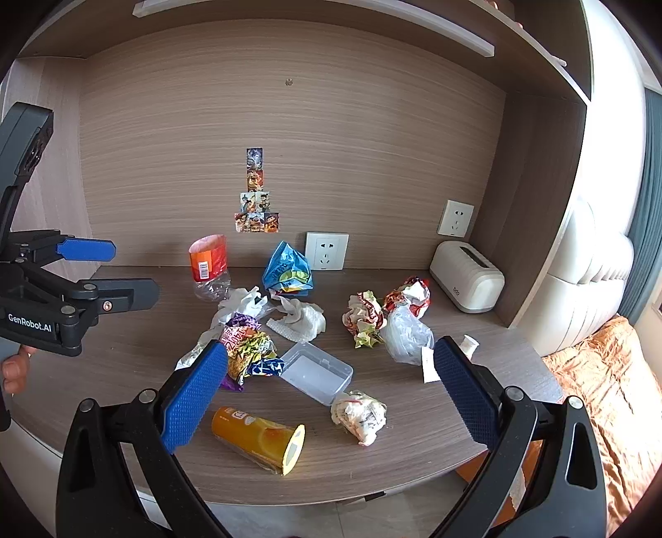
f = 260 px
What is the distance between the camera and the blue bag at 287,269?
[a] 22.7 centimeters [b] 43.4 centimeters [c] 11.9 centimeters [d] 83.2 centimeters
b
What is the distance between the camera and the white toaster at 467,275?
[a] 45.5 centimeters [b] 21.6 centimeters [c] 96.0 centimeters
a
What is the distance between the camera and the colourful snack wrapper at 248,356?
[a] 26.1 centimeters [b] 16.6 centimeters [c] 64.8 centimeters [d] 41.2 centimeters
a
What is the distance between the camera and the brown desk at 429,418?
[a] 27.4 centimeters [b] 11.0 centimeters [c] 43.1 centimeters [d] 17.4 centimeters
a
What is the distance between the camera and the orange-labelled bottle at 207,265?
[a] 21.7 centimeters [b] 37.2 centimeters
b
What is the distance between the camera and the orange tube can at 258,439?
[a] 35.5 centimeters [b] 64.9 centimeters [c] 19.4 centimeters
c
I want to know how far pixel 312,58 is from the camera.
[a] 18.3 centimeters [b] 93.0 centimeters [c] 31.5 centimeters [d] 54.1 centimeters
c
